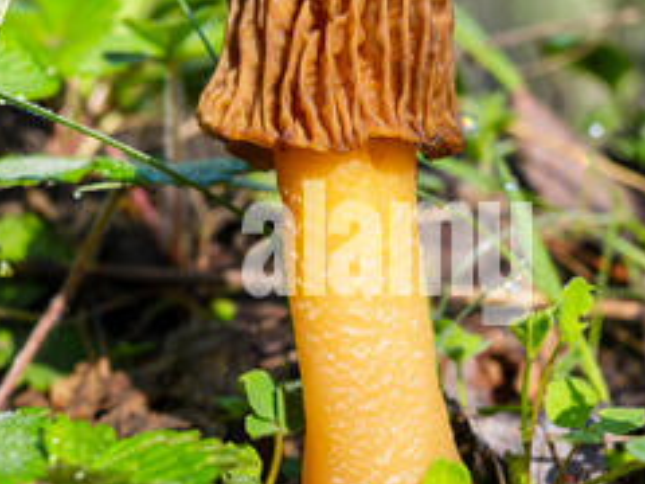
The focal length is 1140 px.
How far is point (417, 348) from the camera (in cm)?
17.8
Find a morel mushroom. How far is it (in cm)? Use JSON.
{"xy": [345, 176], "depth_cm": 17.1}
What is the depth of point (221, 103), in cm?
16.5
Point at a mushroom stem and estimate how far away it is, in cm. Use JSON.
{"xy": [372, 388], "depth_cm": 17.4}
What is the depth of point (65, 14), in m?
0.204
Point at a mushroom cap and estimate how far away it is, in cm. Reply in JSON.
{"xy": [334, 25], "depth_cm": 16.2}
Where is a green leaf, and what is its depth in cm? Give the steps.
Location: (130, 461)
Endpoints: (47, 453), (232, 461)
Apparent size = √((232 − 47)² + (461 − 453)²) = 185 px
Real size ≈ 2.2 cm
Distance from the camera = focal length × real size ÷ apparent size = 1140 × 2.2 ÷ 185 = 13.6 cm
